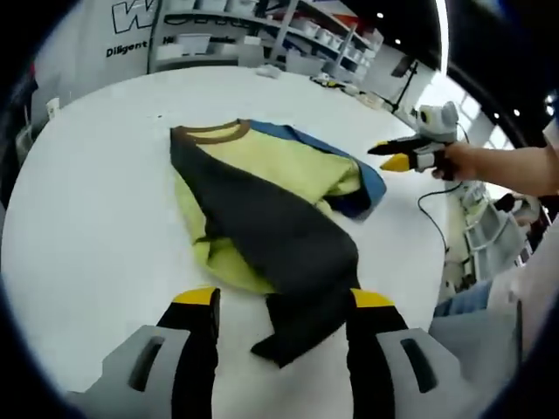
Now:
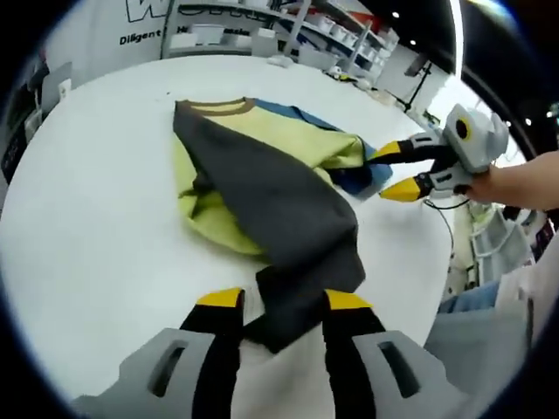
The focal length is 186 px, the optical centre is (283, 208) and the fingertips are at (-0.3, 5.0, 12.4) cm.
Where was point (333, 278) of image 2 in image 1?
[335, 305]
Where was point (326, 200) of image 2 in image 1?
[330, 235]
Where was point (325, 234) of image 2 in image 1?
[328, 265]
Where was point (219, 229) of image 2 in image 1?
[234, 272]
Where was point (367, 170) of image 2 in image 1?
[364, 193]
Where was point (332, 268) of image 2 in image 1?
[334, 296]
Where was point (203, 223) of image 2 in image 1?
[220, 269]
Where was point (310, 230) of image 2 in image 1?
[314, 261]
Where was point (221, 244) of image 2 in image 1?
[238, 287]
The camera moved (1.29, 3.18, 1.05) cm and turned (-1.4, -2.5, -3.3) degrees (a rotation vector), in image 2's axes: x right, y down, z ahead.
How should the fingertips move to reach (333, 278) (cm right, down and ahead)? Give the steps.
In image 1: (335, 305)
Lens distortion: too large to triangulate
Estimated depth ≈ 14.6 cm
Right of the camera ≈ 4.3 cm
Down from the camera ≈ 6.0 cm
Offset = (right, down, depth) - fingertips = (4.3, 6.0, 14.6) - (-0.3, 5.0, 12.4) = (4.6, 1.0, 2.2) cm
Between the fingers? no
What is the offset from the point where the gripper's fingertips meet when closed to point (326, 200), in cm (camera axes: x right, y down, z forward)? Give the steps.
In image 1: (330, 235)
Lens distortion: small
Corrected for the turn = (330, 235) rotated by (1.4, 2.5, 3.3) degrees = (337, 234)
Shift in y = 234 - 200 = 34 px
Pixels from centre = 234 - 208 = 26 px
Depth = (focal length × move down - pixels from centre × move ahead) / shift = (186 × 3.18 - 26 × 1.05) / 34 = (591.48 - 27.3) / 34 = 564.18 / 34 = 16.6 cm
Right of the camera = (x - centre x) × depth / focal length = (326 - 283) × 16.6 / 186 = 3.8 cm
Down from the camera = (y - centre y) × depth / focal length = (200 - 208) × 16.6 / 186 = -0.7 cm
Offset = (right, down, depth) - fingertips = (3.8, -0.7, 16.6) - (-0.3, 5.0, 12.4) = (4.1, -5.7, 4.2) cm
Between the fingers? no
